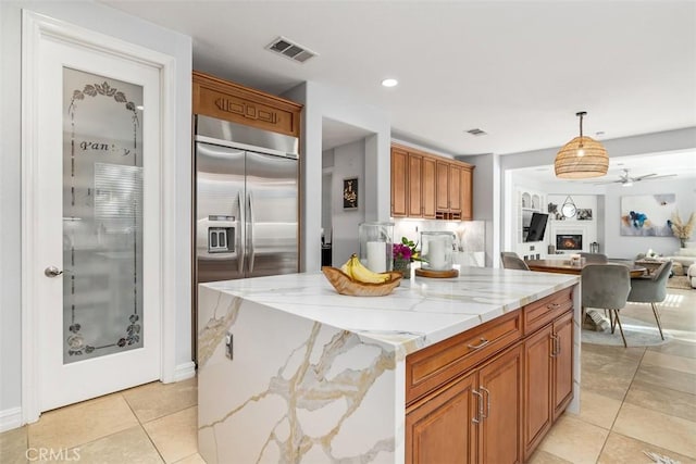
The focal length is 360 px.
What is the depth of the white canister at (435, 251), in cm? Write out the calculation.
Opposite edges: (437, 231), (437, 271)
True size ≈ 22.8 cm
Size in pixels = 271 - 231 = 40 px
Depth = focal length · true size / size in pixels = 360 · 22.8 / 40 = 205.2 cm
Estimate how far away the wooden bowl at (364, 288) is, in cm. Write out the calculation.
Opposite edges: (321, 270), (401, 277)
True size ≈ 33.7 cm
Size in pixels = √((401 - 321)² + (277 - 270)²) = 80 px
Depth = focal length · true size / size in pixels = 360 · 33.7 / 80 = 151.7 cm
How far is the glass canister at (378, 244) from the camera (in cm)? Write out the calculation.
Opposite edges: (376, 222), (376, 272)
True size ≈ 26.6 cm
Size in pixels = 272 - 222 = 50 px
Depth = focal length · true size / size in pixels = 360 · 26.6 / 50 = 191.5 cm
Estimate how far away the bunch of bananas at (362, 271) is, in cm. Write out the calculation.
Opposite edges: (348, 259), (387, 281)
True size ≈ 19.8 cm
Size in pixels = √((387 - 348)² + (281 - 259)²) = 45 px
Depth = focal length · true size / size in pixels = 360 · 19.8 / 45 = 158.4 cm
